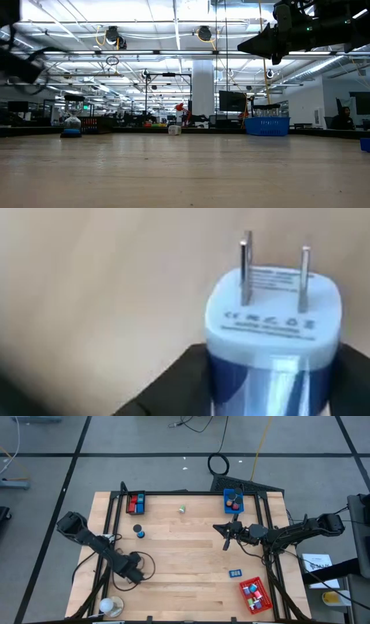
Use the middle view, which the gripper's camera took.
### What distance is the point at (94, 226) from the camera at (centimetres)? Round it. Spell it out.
thirteen centimetres

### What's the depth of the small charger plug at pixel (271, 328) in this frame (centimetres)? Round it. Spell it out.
nine centimetres

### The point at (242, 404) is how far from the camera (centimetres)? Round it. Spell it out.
nine centimetres

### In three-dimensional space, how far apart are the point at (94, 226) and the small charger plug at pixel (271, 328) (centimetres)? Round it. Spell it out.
six centimetres

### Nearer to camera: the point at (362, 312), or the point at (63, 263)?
the point at (362, 312)

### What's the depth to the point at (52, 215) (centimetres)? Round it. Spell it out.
thirteen centimetres

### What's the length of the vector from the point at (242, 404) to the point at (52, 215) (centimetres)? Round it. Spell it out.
eight centimetres

